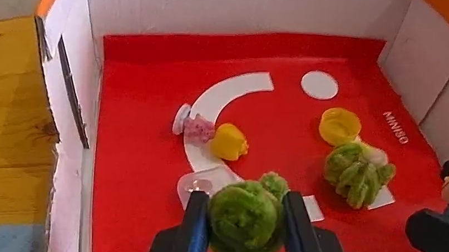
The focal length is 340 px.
In the camera view, which way is the yellow cup from the box @ (x=444, y=59): left or right? left
Which is it in the photo: is the yellow cup to the left or to the right of the yellow toy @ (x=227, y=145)? right
Fingers open to 0.01 m. Is the yellow toy too wide for them? (Y/N) Y
In the image, is the yellow toy up or down from the box @ (x=444, y=59)? down
Picture-wise, does getting the yellow cup to the box @ (x=444, y=59) require moving it down or up? up
